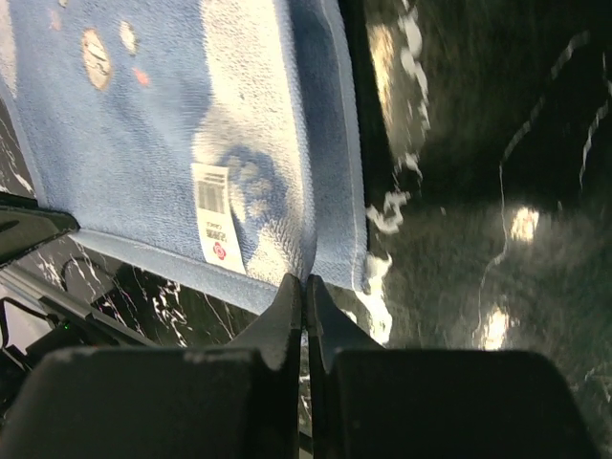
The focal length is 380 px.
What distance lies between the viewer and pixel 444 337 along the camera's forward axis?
0.187 m

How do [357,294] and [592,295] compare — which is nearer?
[592,295]

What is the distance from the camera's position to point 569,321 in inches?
5.81

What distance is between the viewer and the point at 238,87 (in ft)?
0.516

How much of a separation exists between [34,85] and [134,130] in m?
0.094

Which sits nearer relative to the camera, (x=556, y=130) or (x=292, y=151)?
(x=556, y=130)

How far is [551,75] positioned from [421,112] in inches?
1.62

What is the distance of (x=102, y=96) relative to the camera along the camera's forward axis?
0.690ft

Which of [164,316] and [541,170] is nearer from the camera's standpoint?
[541,170]

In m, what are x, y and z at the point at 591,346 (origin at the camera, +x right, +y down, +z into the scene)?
(0.113, 0.045, 0.148)

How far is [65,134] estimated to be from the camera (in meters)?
0.245

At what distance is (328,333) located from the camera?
0.086 m

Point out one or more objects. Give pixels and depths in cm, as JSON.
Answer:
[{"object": "barcode label", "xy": [216, 225], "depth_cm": 19.0}]

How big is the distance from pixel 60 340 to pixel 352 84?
553 millimetres

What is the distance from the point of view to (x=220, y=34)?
0.500ft

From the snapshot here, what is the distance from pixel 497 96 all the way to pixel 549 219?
0.157 feet

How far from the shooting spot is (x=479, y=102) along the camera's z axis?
12.5cm

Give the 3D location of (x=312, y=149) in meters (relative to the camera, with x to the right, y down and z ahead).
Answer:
(0.001, -0.037, 0.164)
